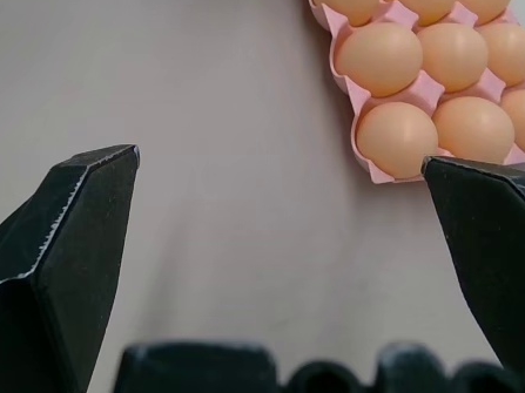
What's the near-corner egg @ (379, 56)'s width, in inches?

1.6

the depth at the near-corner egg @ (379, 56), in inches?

9.3

